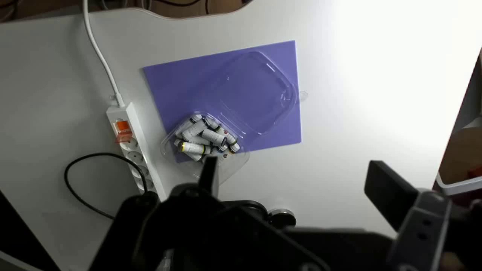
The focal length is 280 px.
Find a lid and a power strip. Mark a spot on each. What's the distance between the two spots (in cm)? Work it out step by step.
Lid: at (253, 90), depth ≈ 63.4 cm
Power strip: at (134, 149), depth ≈ 65.4 cm
Gap in the image plane ≈ 31.2 cm
Depth gap = 65.4 - 63.4 = 2.0 cm
Total distance = √(gap in the image plane² + depth gap²) = √(31.2² + 2.0²) = 31.3 cm
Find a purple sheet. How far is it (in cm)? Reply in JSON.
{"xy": [181, 79], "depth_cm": 60.9}
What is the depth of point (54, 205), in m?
0.77
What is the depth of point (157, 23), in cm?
54.9
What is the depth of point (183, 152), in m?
0.66
